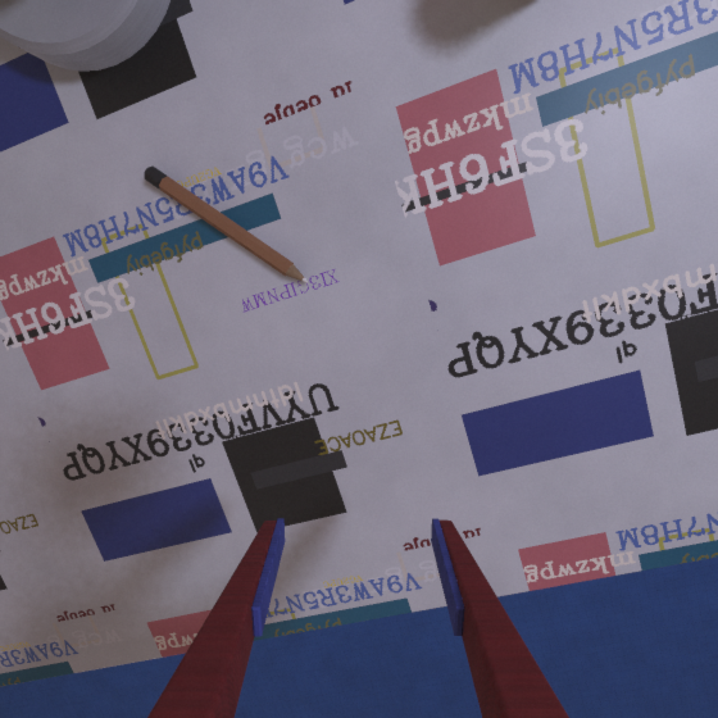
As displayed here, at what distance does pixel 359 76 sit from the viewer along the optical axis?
190 millimetres

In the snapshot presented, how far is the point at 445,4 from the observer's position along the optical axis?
18.1cm

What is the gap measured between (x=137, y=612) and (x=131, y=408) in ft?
0.403

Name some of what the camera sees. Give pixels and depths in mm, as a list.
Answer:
- pencil (222, 223): 203 mm

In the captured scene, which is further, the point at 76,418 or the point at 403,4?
the point at 76,418

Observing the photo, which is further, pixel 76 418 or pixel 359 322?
pixel 76 418

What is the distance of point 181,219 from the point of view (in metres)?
0.211

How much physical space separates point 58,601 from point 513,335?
0.963ft

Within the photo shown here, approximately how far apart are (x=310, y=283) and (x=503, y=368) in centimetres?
9.5

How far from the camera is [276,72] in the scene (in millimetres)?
193

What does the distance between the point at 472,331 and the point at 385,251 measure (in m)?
0.053

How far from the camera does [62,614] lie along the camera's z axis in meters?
0.270

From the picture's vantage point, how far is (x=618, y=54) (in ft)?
0.583

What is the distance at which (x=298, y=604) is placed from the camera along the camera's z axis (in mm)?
250

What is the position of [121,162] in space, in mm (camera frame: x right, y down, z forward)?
(-107, -89, 209)

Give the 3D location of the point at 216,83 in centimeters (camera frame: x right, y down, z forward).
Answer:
(-6.1, -11.7, 19.7)

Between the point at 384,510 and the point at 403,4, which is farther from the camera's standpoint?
the point at 384,510

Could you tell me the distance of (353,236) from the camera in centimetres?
20.4
